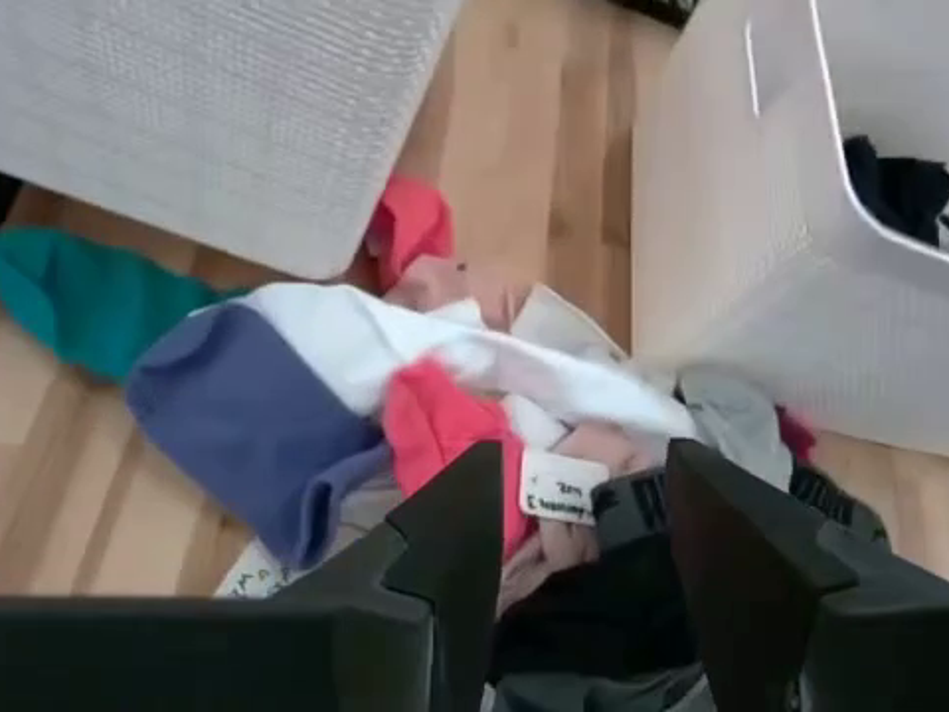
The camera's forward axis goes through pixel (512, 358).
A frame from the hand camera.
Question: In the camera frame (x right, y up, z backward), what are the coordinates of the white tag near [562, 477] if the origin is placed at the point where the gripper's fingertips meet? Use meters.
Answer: [0.012, -0.043, -0.224]

